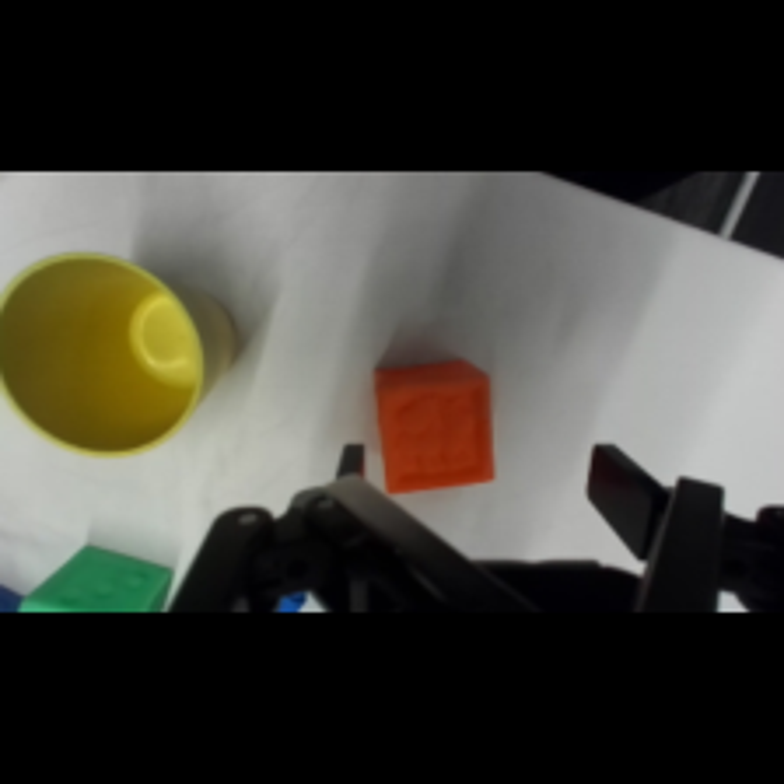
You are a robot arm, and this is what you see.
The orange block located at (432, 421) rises 5.2 cm from the table.
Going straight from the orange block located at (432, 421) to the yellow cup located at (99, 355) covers 16.8 cm.
